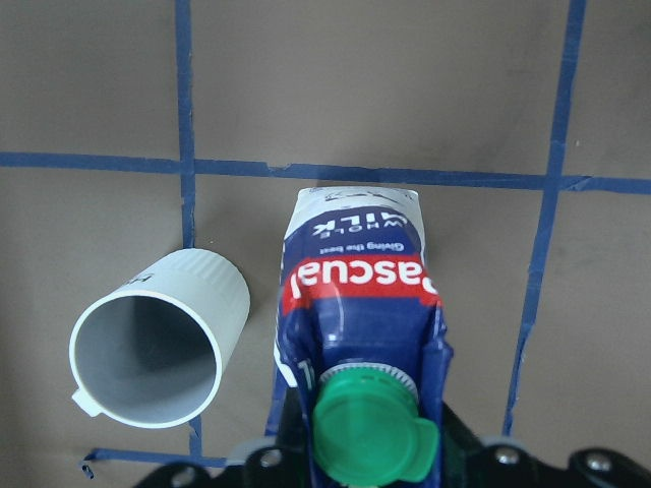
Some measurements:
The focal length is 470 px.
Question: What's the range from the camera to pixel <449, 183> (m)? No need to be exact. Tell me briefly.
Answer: Maybe 0.31 m.

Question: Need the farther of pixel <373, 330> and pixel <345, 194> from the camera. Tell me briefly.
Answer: It's pixel <345, 194>.

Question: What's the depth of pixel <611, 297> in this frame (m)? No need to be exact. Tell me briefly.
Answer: 0.33 m from the camera.

